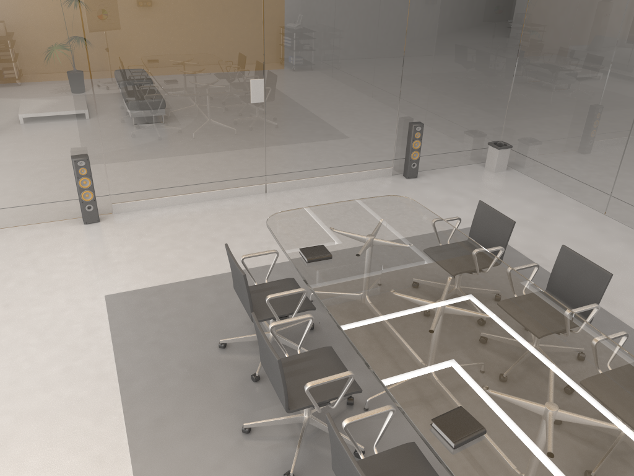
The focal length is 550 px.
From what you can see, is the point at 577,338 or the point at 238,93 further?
the point at 238,93

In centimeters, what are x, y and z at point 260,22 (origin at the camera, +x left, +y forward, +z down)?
(57, 557, -218)

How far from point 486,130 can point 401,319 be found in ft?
16.4

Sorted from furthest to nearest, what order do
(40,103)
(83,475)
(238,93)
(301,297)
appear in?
(238,93) > (40,103) > (301,297) > (83,475)

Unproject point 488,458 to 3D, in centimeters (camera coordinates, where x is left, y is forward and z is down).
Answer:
(-72, 231, 92)

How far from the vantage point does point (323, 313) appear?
173 inches

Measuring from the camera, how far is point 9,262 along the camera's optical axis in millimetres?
4922

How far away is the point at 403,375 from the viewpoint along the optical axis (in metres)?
2.74

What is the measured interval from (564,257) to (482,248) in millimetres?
556

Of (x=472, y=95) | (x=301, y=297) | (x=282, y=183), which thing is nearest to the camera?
(x=301, y=297)

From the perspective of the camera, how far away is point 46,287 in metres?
4.60

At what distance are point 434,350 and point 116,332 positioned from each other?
2.43 meters

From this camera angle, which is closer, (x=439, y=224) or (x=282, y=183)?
(x=439, y=224)

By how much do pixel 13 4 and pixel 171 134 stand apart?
5.75ft

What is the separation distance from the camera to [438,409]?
2.54 m

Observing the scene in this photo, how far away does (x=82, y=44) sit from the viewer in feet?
16.5

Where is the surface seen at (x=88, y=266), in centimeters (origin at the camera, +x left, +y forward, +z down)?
(204, 490, 26)

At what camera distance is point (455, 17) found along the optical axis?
6447 millimetres

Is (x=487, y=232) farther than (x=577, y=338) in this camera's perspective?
Yes

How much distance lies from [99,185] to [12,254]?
3.56 ft

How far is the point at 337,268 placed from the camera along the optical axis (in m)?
3.62

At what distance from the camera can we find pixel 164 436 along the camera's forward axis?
3.25 m

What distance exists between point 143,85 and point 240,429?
359cm
